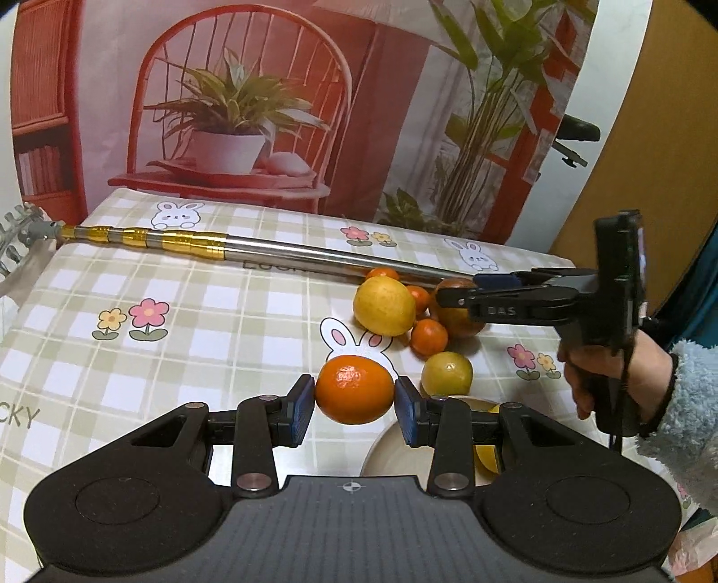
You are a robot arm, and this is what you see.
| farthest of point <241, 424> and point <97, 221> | point <97, 221> |
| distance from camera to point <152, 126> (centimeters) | 47.7 |
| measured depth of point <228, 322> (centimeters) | 30.1 |
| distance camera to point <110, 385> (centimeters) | 21.6 |
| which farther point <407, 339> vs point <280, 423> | point <407, 339> |
